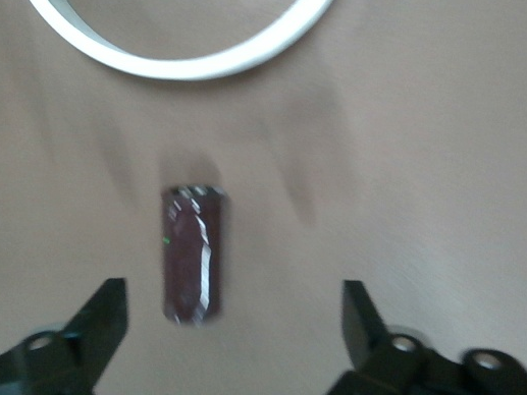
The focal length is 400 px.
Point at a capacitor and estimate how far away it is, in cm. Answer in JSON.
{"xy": [195, 254], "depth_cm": 18.3}
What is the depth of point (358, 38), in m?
0.18
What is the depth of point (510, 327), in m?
0.19
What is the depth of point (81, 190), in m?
0.21
